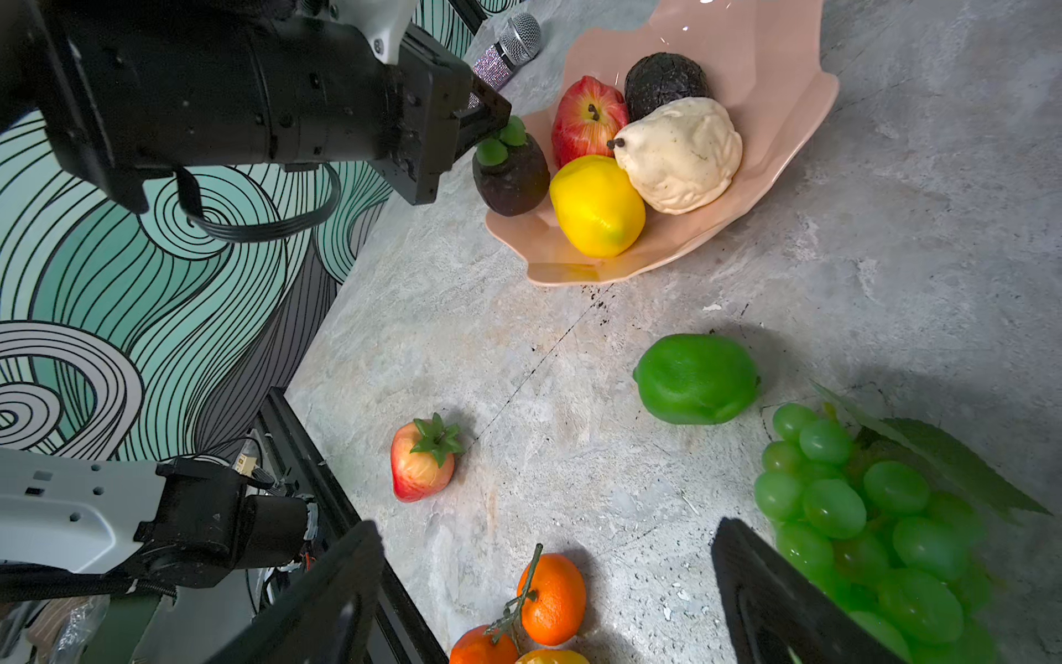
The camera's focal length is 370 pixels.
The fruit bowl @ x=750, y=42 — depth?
Around 26.2cm.

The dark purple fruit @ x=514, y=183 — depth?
Around 28.4cm.

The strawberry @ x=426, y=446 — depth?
Around 30.0cm.

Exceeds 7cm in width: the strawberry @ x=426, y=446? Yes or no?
No.

